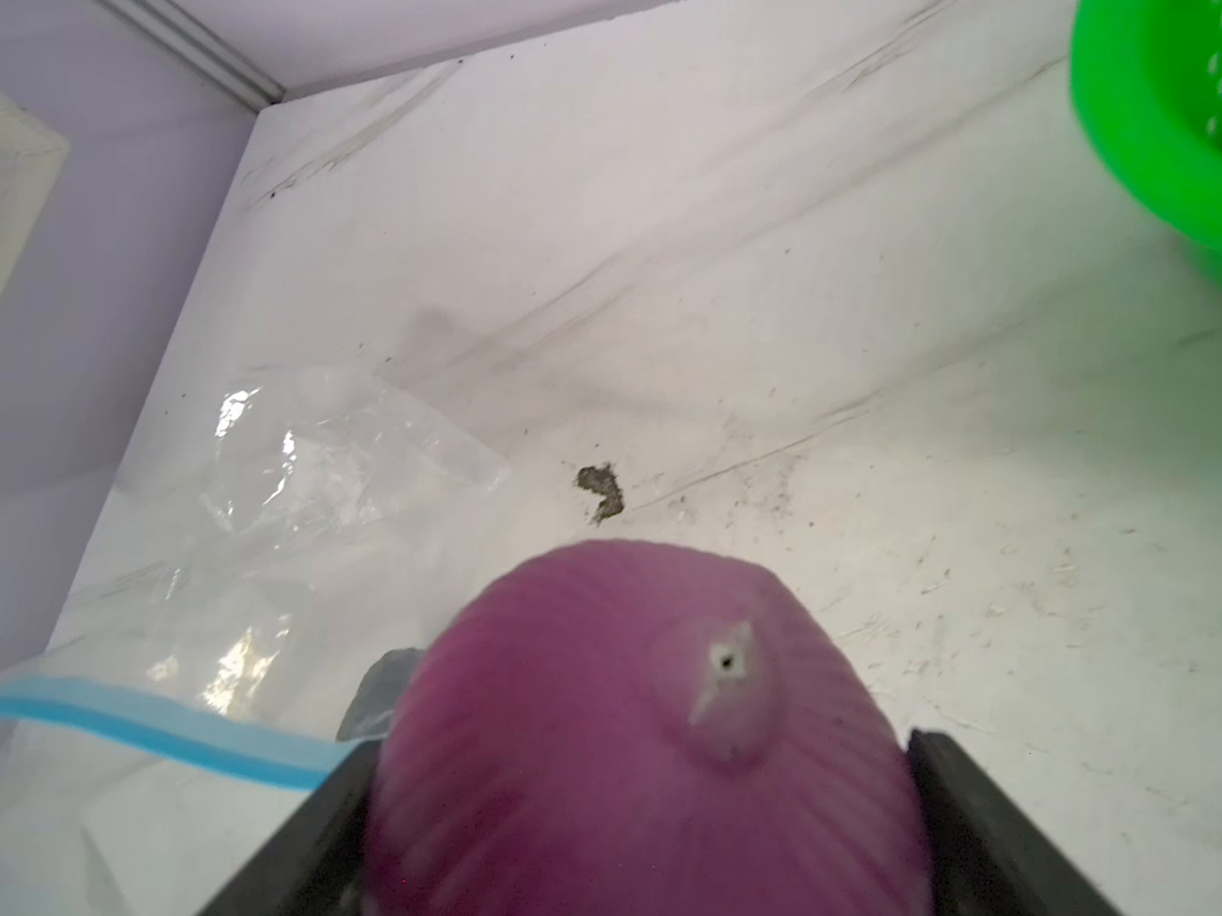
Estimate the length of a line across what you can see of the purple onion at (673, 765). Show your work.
True size: about 6.4 cm
Edges: (379, 765), (907, 765)
Apparent size = 907 - 379 = 528 px
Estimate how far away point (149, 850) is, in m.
0.393
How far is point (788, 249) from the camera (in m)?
0.290
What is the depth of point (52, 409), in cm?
56.5
